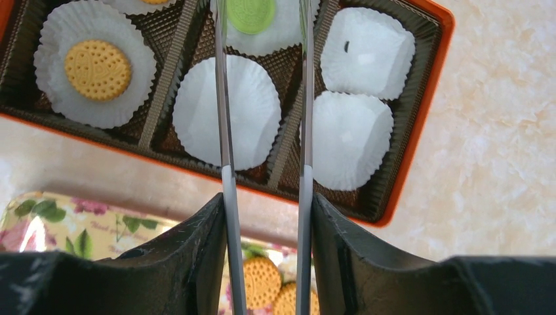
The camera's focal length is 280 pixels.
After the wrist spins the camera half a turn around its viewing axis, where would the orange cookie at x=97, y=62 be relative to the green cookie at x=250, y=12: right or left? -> right
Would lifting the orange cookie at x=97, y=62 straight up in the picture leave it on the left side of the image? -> yes
